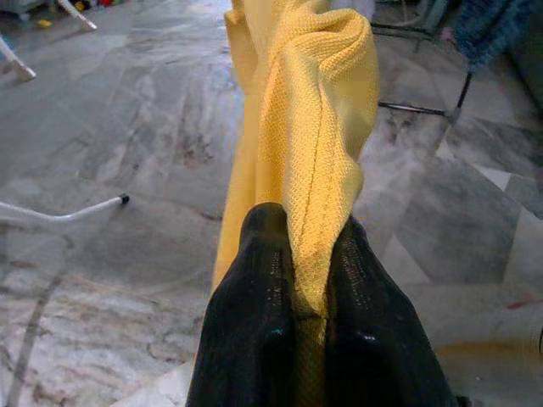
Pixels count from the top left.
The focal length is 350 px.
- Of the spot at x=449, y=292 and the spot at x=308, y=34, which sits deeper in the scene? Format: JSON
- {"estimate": "spot at x=449, y=292"}
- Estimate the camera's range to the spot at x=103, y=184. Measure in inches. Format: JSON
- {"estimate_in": 42.3}
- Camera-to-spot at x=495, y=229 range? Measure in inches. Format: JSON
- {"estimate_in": 40.9}
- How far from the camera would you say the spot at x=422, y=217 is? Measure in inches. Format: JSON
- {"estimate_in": 41.7}
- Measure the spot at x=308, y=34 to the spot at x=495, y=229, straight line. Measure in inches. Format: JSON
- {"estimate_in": 45.1}
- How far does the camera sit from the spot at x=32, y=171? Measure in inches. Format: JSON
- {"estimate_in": 43.1}
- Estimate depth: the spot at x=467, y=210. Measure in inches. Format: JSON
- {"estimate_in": 42.7}
